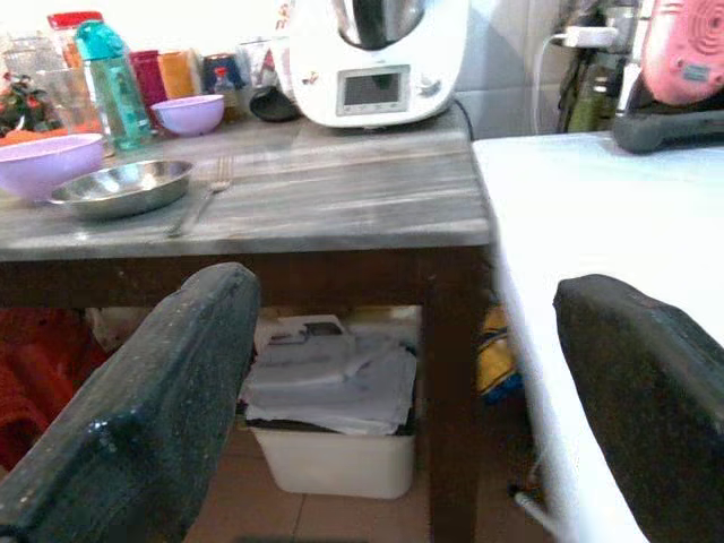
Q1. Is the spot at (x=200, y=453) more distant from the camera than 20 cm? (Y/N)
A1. N

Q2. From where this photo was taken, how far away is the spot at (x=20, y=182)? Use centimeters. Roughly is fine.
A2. Depth: 53 cm.

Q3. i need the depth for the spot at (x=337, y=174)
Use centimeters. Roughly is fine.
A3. It's about 53 cm away.

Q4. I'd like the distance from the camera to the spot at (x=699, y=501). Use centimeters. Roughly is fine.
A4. It's roughly 6 cm from the lens.

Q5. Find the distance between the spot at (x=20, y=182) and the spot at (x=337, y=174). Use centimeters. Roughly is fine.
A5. About 37 cm.

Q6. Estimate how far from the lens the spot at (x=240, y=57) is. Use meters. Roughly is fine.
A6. Maybe 0.95 m.

